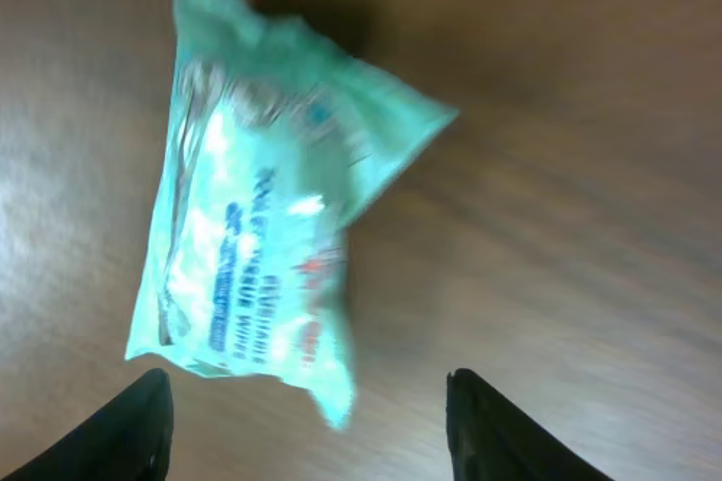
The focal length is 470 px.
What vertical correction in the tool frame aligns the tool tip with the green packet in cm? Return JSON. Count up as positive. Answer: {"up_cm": 4.5}
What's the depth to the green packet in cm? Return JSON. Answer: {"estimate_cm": 11.4}
